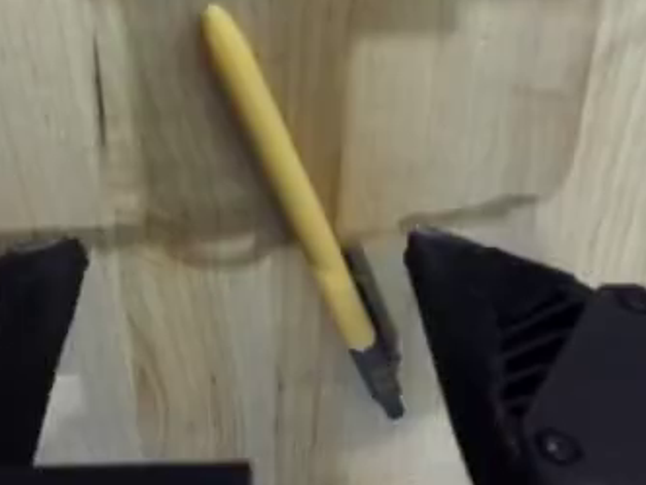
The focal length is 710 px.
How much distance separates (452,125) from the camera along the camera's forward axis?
20.8 cm

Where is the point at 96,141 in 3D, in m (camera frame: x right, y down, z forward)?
(-0.062, -0.027, 0.187)

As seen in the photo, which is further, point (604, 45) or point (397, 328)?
point (397, 328)

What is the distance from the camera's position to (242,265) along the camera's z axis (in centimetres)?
21.3

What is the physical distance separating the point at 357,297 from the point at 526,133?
6.8cm

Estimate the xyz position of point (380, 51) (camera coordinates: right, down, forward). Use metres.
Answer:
(0.015, -0.052, 0.193)

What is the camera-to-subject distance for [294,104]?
0.637 feet

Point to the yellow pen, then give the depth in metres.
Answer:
(279, 176), 0.195 metres

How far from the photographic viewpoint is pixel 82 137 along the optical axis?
0.18m

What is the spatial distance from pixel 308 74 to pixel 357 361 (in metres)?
0.09

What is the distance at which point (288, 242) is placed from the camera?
21.3 centimetres

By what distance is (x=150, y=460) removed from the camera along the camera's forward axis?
237 mm

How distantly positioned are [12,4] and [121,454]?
0.484 feet

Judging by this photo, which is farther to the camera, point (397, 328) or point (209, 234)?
point (397, 328)

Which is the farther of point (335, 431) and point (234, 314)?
point (335, 431)

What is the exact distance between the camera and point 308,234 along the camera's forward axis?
20.4 cm

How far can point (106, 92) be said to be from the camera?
181 mm

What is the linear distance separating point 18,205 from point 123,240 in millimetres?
31
